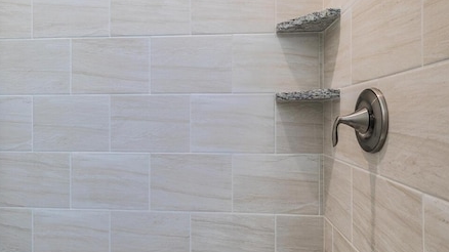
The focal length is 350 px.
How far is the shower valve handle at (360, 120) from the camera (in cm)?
76.5
